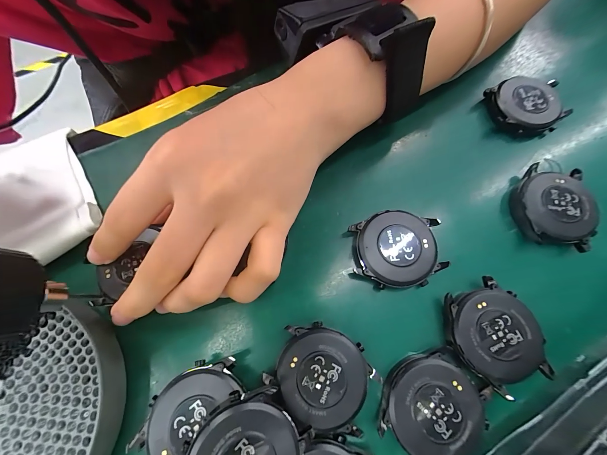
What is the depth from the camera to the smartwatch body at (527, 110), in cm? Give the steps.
Edge pixels: (487, 110), (572, 110)
Real span across the line of sight ≈ 6.1 cm
Span in the image = 572 - 487 = 85 px
Focal length ≈ 260 px
Depth = focal length * real span / span in the image = 260 * 6.1 / 85 = 18.7 cm
